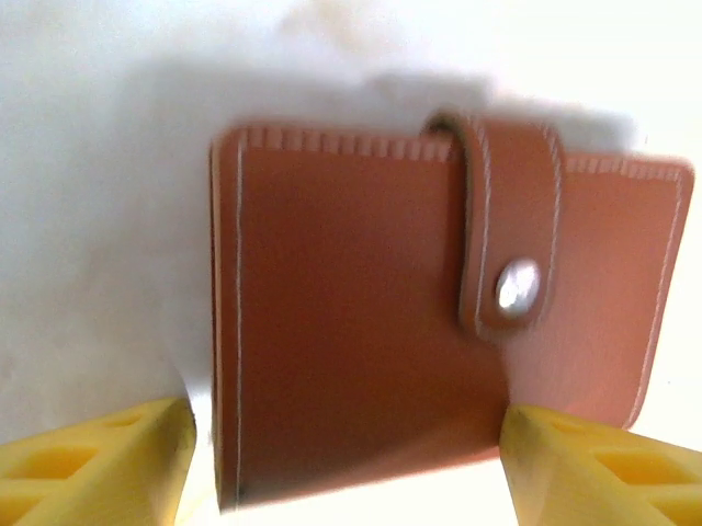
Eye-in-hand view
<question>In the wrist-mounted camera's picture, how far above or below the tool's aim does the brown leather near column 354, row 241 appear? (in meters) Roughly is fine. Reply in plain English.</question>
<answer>The up/down move of the end effector in its own frame that lines it up with the brown leather near column 354, row 241 is 0.04 m up.</answer>
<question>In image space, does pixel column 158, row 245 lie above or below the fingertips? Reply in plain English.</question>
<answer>In the photo, pixel column 158, row 245 is above the fingertips.</answer>
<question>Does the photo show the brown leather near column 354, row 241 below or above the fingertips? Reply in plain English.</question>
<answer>The brown leather near column 354, row 241 appears above the fingertips in the photo.</answer>
